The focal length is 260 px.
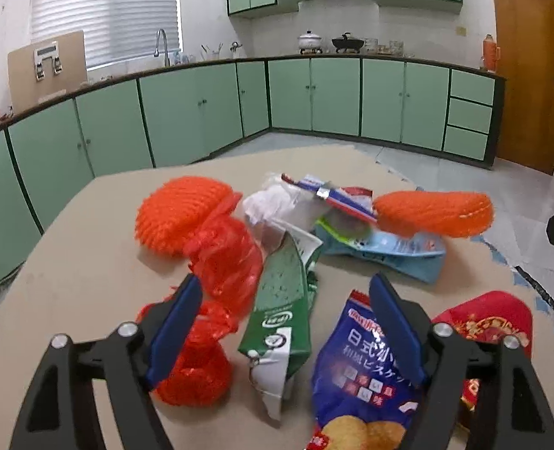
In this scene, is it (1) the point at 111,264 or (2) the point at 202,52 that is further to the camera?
(2) the point at 202,52

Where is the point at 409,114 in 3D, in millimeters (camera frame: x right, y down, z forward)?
(1053, -875, 1767)

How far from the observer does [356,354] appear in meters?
0.121

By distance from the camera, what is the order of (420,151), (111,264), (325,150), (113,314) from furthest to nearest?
(420,151) > (325,150) > (111,264) > (113,314)

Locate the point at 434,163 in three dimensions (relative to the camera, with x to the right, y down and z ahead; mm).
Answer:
(1216, -468, 1726)

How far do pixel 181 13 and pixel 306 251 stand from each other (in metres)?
2.713

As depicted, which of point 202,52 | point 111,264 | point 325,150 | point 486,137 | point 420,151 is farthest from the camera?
point 202,52

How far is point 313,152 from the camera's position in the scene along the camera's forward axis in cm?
46.2

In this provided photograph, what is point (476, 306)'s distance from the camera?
4.78 inches

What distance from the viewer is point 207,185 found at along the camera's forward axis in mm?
276

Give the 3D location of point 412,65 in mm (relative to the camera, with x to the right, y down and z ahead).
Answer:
(1028, -1210, 1536)

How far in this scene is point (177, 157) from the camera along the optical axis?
175.7 cm

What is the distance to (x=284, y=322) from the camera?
0.426 feet

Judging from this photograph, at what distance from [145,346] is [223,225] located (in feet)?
0.419

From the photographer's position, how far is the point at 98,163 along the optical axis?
1.266 m

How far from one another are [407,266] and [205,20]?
9.561 ft

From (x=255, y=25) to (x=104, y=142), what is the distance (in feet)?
8.053

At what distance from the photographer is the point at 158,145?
62.72 inches

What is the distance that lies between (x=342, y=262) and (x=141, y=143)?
1.668m

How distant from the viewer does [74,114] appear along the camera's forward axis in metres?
1.025

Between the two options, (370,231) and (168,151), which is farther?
(168,151)

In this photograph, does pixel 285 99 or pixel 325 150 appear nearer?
pixel 325 150

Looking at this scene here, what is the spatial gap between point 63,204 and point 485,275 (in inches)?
67.44
